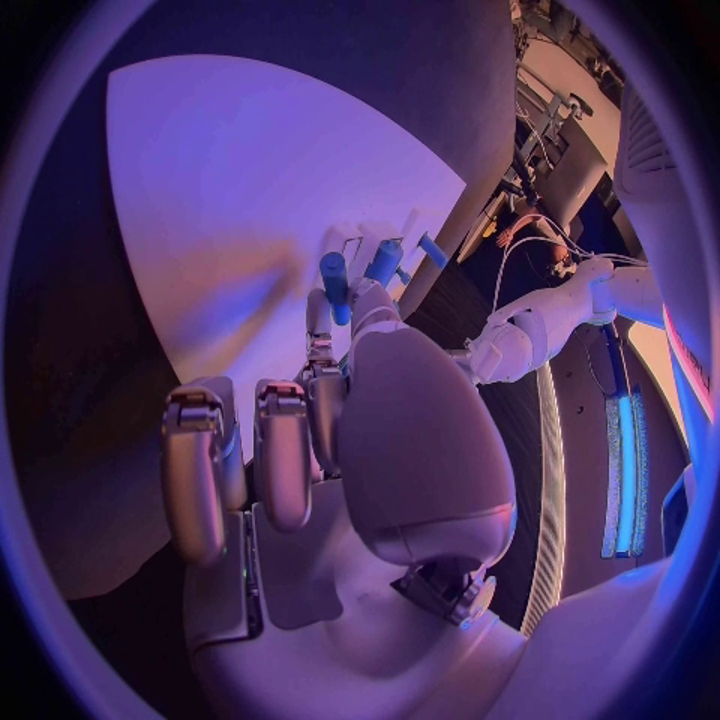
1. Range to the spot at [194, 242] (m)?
0.061
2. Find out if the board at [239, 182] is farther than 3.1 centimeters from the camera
yes
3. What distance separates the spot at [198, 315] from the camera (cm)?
8.4
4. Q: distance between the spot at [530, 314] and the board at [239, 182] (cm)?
42.3
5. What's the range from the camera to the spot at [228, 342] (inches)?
4.5
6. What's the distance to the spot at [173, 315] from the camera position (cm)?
7.1
